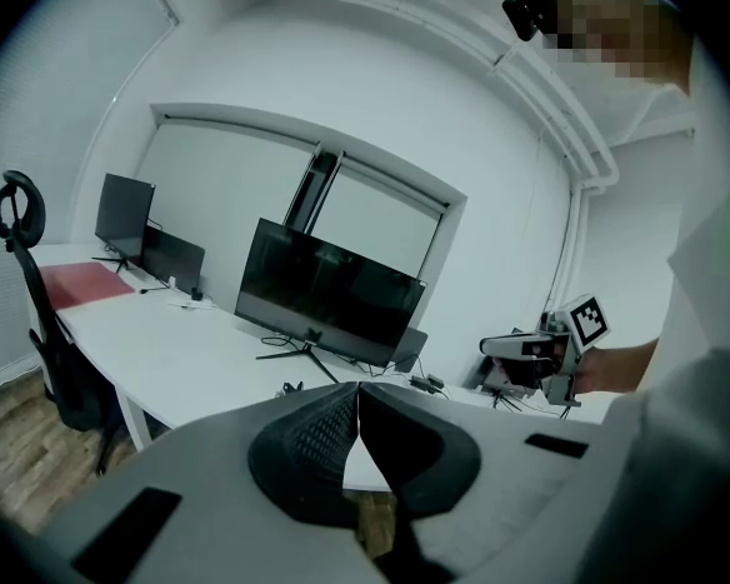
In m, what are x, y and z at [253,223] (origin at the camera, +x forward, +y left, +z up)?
(0.905, 0.608, 0.378)

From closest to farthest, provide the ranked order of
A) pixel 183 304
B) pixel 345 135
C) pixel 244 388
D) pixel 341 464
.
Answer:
pixel 341 464, pixel 244 388, pixel 183 304, pixel 345 135

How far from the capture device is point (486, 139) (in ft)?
2.91

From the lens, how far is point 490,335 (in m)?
1.10

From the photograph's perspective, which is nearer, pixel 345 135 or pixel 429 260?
pixel 345 135

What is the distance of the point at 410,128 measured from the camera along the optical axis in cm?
81.0

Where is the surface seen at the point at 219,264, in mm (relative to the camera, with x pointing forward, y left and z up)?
(903, 823, 157)

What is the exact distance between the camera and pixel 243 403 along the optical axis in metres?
0.40

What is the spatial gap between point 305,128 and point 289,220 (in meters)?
0.52

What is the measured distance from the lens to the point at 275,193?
90.2 centimetres

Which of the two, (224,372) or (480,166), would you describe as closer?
(224,372)

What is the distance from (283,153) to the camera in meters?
0.87

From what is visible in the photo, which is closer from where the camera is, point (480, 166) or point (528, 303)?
point (480, 166)

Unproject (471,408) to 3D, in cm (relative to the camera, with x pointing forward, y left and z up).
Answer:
(6.4, -4.3, -4.7)

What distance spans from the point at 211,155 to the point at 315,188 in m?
0.69

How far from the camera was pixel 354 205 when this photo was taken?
1.02 metres

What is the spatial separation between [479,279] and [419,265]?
0.37m

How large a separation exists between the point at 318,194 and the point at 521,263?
1.38 m

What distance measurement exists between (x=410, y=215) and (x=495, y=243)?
0.54 metres

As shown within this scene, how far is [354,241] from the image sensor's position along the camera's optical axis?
105.8 centimetres

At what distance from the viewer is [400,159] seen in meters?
0.84

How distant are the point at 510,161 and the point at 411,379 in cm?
149.1

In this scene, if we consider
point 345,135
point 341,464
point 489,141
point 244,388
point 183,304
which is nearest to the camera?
point 341,464
